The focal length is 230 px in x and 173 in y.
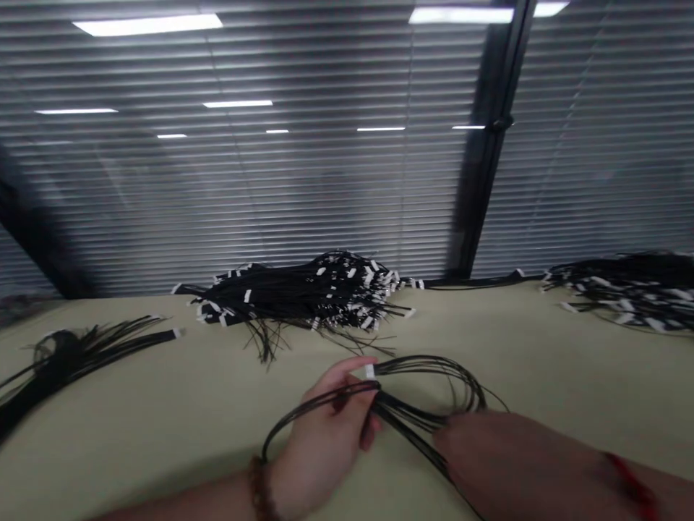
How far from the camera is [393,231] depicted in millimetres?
612

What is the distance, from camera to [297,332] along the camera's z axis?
417mm

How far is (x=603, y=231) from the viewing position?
2.067 feet

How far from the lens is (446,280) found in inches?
25.34

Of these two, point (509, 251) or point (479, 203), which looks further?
point (509, 251)

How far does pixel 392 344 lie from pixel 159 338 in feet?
1.359

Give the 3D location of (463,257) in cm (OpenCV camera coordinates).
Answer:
(31.1, -0.9, 62.8)

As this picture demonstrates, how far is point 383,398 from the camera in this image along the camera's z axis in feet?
0.758

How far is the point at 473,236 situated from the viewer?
58.9 cm

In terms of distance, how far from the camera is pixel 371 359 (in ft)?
0.803

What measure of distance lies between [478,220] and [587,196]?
0.295 meters

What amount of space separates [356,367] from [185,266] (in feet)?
1.883

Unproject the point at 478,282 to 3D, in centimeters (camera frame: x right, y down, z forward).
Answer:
(34.5, 7.7, 61.8)

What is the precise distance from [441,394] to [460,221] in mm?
504

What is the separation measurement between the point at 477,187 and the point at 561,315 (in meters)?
0.388

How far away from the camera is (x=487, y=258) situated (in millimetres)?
643

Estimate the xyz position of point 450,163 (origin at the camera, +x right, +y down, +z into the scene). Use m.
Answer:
(0.282, -0.354, 0.647)

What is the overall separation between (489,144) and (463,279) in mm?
415

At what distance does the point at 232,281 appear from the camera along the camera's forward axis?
1.668 ft
